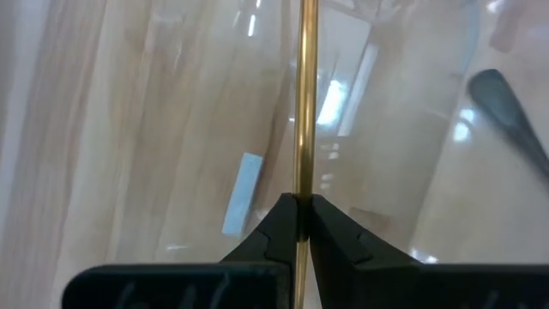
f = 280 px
Question: What's the distance from my viewpoint to point x=470, y=199? [m]
Answer: 0.151 m

Question: Where along the depth axis is point x=166, y=165, counting from the camera? [m]
Answer: 0.129 m

Question: How far away from the viewer does point x=249, y=252 sit? [m]
Answer: 0.061 m

Question: Quick one: depth of point x=92, y=121? [m]
Answer: 0.122 m

Question: How far off is point x=49, y=159 from whoever took this picture? [m]
Answer: 0.122 m

Question: I'd like the distance from the camera to point x=22, y=62. [m]
Answer: 0.115 m

Question: Depth estimate for point x=245, y=128, please. [m]
Answer: 0.130 m

